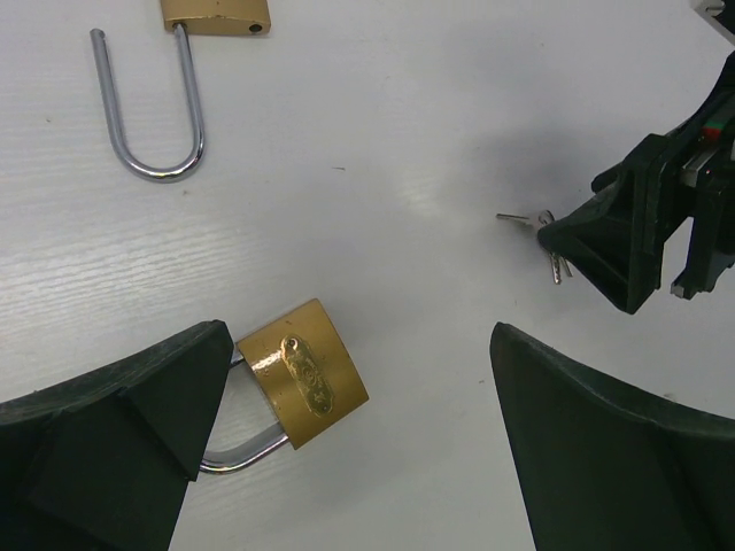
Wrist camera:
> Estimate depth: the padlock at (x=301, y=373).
Approximately 24.0cm
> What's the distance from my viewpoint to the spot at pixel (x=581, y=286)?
Approximately 35.0cm
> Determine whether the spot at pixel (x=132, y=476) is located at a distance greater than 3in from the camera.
Yep
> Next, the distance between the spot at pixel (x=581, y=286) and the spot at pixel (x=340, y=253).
Approximately 20.0cm
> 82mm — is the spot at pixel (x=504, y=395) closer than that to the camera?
Nope
